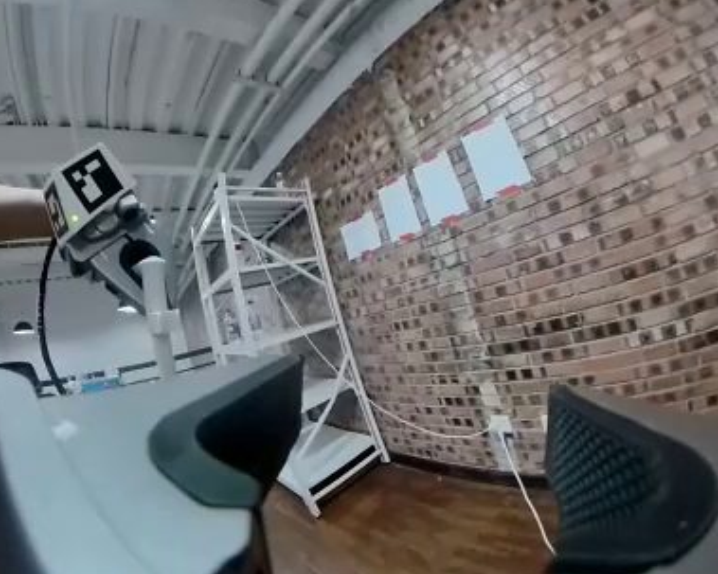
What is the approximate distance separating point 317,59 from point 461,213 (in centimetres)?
143.8

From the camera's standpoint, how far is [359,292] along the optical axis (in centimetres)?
175.0

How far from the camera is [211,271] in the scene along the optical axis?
454.6 centimetres

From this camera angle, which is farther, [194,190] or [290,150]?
[194,190]

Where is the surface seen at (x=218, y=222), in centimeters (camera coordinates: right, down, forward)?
(-96.4, -40.3, 188.1)

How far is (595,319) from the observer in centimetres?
81.3

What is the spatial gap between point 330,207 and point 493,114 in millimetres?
1162

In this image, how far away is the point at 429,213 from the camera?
125.4cm

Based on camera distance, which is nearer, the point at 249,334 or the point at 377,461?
the point at 249,334

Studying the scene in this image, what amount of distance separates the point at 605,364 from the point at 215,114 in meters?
3.224

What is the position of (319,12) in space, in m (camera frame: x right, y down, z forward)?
(-0.274, -1.366, 1.066)

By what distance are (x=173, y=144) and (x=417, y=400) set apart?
2902 mm

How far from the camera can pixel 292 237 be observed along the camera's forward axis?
7.386ft

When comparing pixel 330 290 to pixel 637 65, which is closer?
pixel 637 65

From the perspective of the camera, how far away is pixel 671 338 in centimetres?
62.2

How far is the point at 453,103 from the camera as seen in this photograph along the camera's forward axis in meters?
1.027

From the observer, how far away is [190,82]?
1.787m

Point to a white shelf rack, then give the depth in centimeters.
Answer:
(273,317), 275.6 centimeters
